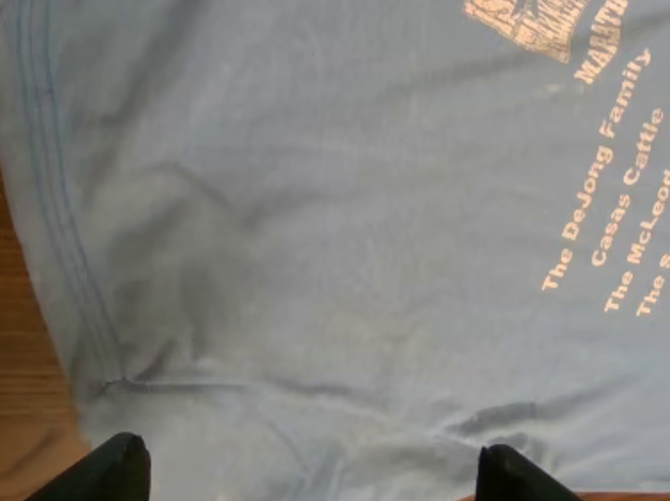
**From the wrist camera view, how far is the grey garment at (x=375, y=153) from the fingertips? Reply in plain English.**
Measured from the fingertips, the grey garment at (x=375, y=153) is 6.1 inches away.

